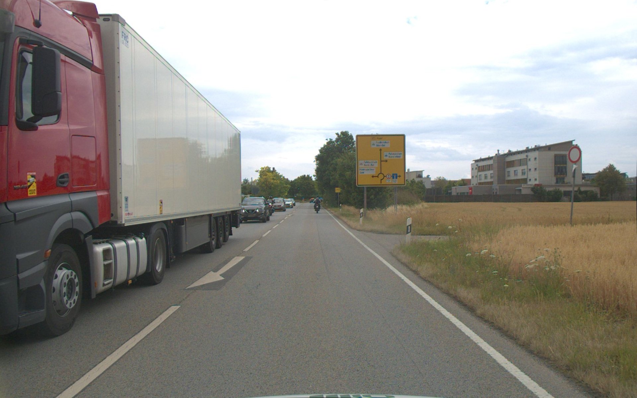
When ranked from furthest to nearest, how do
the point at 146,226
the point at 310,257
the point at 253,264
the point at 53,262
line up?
the point at 310,257, the point at 253,264, the point at 146,226, the point at 53,262

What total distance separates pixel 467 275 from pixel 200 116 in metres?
7.52

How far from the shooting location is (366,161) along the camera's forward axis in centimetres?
3783

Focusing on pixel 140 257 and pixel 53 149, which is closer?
pixel 53 149

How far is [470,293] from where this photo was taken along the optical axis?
8206 mm

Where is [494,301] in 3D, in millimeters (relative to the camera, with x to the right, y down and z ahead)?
(2383, 1408, 7491)

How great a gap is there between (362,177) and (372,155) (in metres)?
1.64

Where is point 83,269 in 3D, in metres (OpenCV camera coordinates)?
(-2.92, 0.85, 6.51)

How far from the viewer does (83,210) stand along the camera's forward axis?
6.49 metres

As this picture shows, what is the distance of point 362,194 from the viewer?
141 feet

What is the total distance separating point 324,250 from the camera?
15576 millimetres

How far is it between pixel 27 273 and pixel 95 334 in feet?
3.30

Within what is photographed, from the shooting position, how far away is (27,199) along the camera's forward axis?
540cm

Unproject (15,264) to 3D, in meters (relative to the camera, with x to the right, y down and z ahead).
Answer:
(-3.08, 0.65, 5.34)

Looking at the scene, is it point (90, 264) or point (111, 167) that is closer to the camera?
point (90, 264)

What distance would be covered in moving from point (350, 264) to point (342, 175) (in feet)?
122

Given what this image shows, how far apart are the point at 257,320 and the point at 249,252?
8.44m

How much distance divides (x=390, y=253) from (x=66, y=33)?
10.5m

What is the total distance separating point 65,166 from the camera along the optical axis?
610 centimetres

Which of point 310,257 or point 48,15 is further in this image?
point 310,257

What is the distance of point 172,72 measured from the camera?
10695 millimetres

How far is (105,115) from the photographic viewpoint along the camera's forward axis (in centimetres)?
733

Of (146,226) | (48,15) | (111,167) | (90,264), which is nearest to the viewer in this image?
(48,15)
